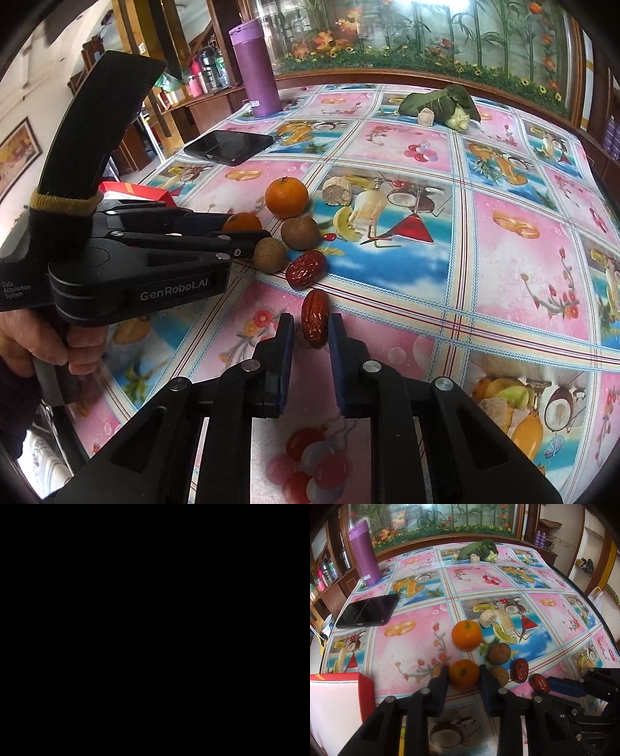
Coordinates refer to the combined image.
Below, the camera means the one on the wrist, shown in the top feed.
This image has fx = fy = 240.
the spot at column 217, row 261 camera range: 10.0 centimeters
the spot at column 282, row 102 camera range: 46.5 centimeters
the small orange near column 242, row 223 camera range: 16.7 centimeters
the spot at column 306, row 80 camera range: 103.7 centimeters
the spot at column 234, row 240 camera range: 14.4 centimeters
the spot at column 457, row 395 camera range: 5.5 centimeters
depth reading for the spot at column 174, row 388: 6.0 centimeters
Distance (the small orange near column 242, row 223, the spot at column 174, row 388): 12.7 centimeters
